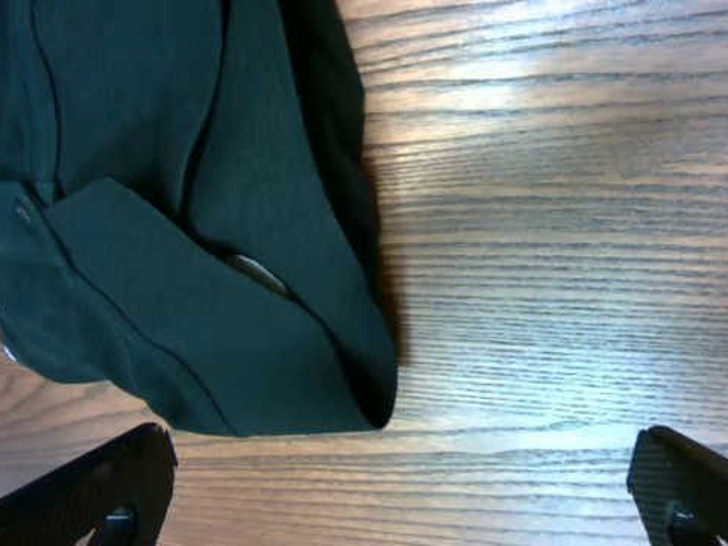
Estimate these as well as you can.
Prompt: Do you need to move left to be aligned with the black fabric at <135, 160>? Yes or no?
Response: Yes

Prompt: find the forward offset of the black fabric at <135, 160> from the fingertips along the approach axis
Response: 5.0 in

